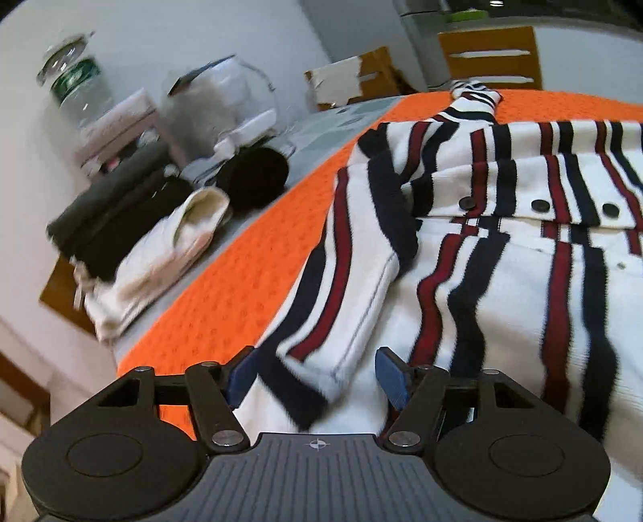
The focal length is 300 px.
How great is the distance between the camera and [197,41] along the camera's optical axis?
82.0cm

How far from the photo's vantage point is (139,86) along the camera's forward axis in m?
0.75

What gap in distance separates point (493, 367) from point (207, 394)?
134 mm

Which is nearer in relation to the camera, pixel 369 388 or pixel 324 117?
pixel 369 388

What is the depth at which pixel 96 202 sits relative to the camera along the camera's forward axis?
354mm

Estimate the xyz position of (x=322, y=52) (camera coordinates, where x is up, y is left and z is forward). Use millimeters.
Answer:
(1177, -26, 1235)

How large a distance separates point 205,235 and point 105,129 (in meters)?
0.56

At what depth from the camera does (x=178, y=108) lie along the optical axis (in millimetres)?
744

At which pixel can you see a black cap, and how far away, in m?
[253, 180], 0.417 m

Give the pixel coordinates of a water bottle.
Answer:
(76, 89)

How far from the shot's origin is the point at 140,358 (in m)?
0.30

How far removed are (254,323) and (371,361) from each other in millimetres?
126

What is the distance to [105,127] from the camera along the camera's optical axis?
571 mm

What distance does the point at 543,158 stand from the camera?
0.713ft

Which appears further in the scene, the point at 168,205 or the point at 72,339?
the point at 72,339

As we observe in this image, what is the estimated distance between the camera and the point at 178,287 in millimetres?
379

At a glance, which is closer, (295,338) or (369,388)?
(369,388)

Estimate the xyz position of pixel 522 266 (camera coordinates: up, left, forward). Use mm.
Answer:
(9, -125, 155)

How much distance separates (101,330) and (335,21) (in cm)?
157.9
